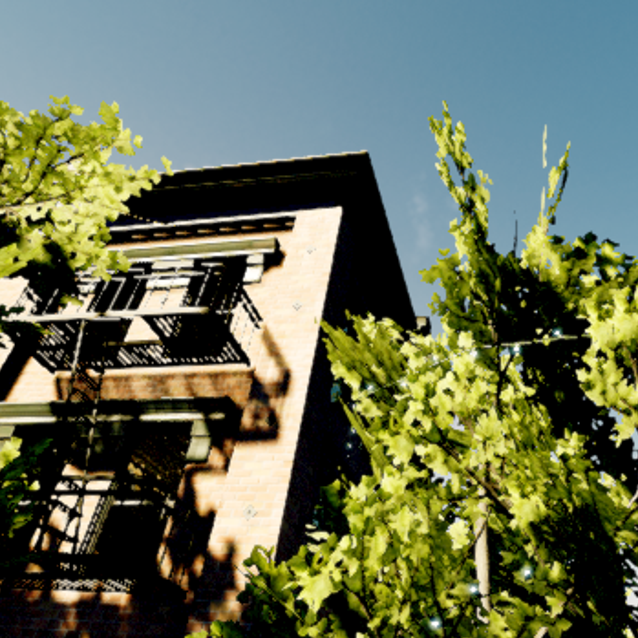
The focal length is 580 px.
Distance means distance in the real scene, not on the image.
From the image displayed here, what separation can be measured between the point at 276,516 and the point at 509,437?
126 inches

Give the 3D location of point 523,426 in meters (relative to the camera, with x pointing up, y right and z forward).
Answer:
(-0.90, 1.77, 5.02)

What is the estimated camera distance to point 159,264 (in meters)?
10.9

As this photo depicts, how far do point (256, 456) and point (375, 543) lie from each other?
3.67m

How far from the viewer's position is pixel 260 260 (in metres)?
10.2

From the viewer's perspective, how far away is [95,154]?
5.43 metres

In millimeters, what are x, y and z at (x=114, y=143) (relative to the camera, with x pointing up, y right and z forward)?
(1603, -1811, 5373)

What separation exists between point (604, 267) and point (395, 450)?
3202mm

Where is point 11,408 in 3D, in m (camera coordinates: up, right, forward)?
(-1.21, -4.44, 9.75)

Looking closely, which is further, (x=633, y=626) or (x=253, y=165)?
(x=253, y=165)

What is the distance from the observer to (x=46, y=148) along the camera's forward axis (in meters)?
5.38

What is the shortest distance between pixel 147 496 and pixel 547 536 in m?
4.09

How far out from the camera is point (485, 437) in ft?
17.0

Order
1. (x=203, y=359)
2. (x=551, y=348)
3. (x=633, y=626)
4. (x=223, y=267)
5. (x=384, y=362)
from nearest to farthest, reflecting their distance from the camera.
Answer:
(x=633, y=626) → (x=551, y=348) → (x=384, y=362) → (x=223, y=267) → (x=203, y=359)

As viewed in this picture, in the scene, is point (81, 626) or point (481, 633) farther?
point (81, 626)

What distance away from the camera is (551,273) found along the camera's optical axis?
6.28 metres

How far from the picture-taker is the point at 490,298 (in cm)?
591

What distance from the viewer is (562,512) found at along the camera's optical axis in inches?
191

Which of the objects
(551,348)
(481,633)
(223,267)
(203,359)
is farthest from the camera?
(203,359)

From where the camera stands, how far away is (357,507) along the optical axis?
14.4 feet

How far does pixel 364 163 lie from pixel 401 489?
270 inches

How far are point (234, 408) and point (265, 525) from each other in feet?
6.11

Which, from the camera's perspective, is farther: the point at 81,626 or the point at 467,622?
the point at 81,626
